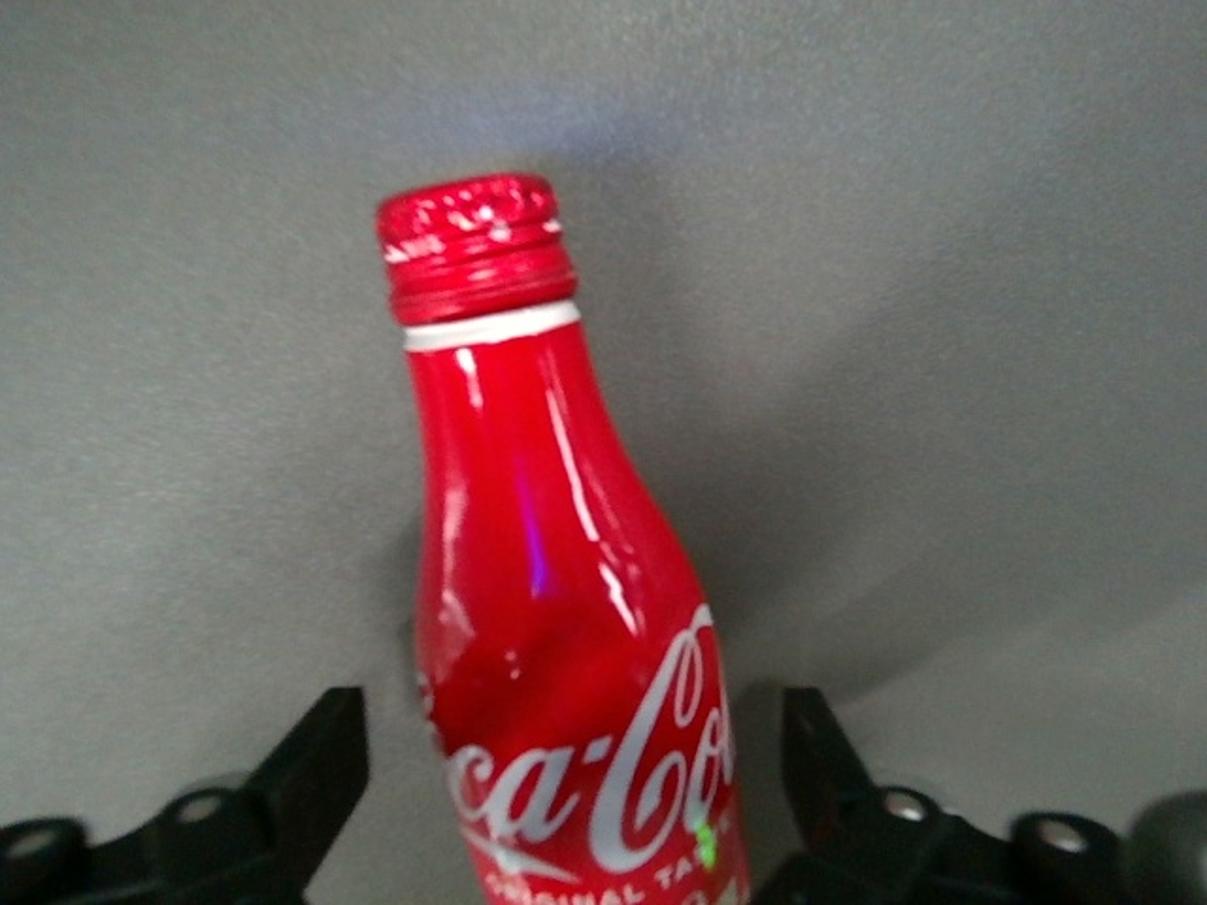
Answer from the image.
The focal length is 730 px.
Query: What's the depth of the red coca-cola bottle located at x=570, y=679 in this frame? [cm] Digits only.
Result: 10.8
